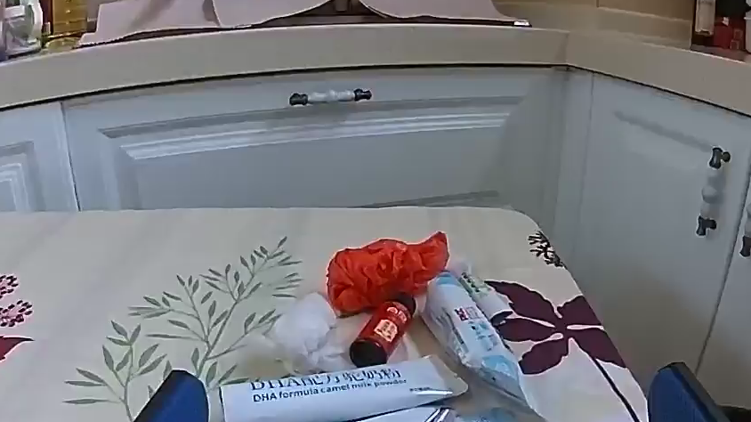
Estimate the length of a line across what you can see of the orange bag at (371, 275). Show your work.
True size: about 9.3 cm
Edge pixels: (327, 287), (448, 255)
Size in pixels = sqrt((448 - 327)^2 + (287 - 255)^2) = 125 px
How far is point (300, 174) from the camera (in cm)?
80.3
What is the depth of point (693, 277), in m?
0.707
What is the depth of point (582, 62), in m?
0.848
